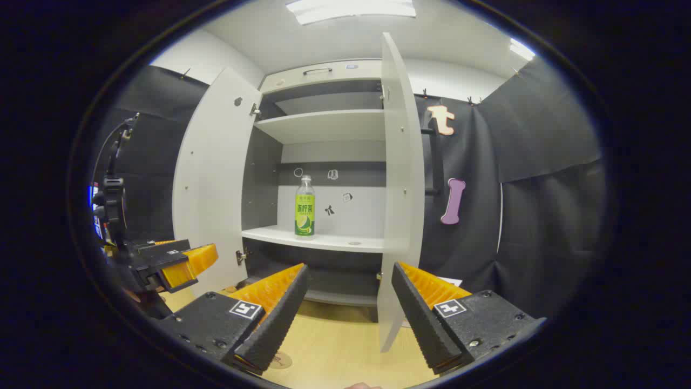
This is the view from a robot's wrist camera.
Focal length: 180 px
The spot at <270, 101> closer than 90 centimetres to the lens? Yes
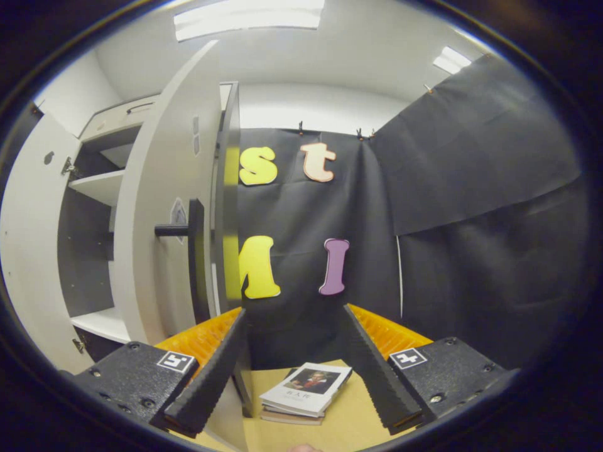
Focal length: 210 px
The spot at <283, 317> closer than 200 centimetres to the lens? Yes
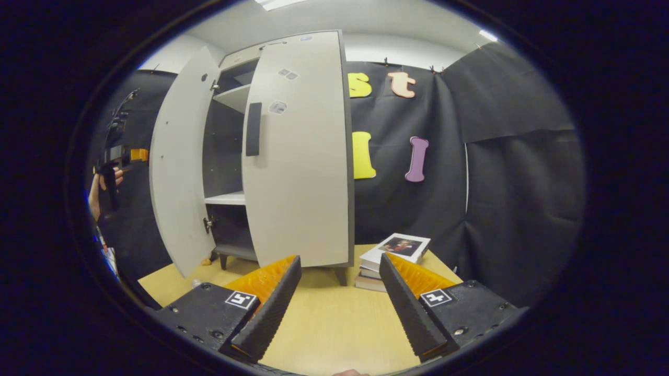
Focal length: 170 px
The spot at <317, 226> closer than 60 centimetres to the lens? Yes
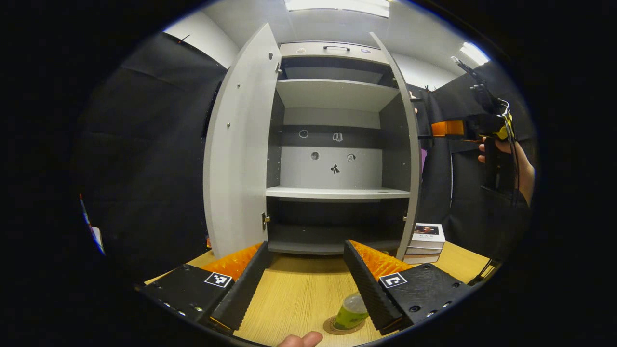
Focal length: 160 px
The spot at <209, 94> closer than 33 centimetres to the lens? No
